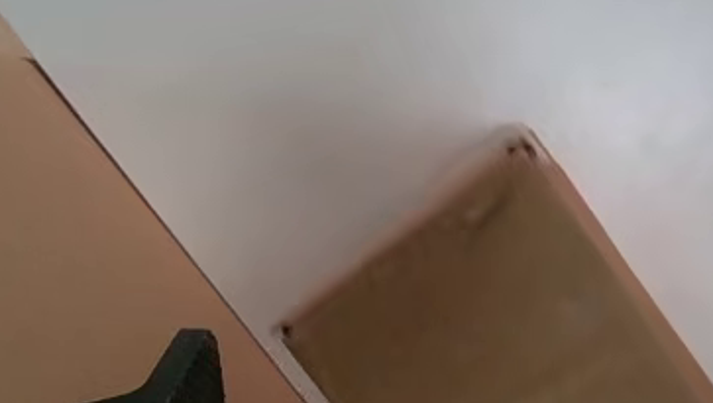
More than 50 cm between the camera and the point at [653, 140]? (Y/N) N
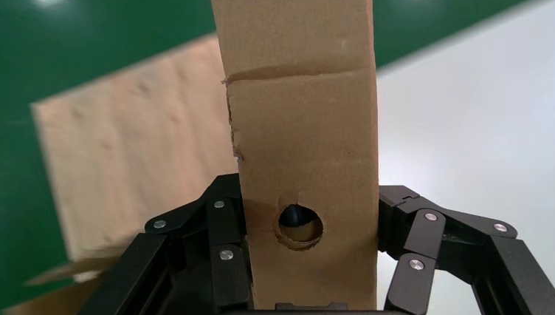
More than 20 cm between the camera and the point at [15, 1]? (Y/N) Y
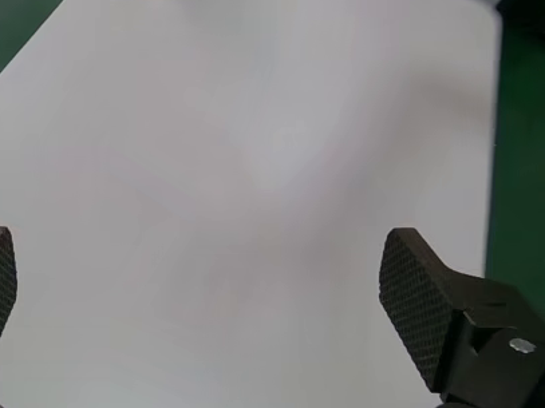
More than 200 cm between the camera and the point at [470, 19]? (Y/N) N
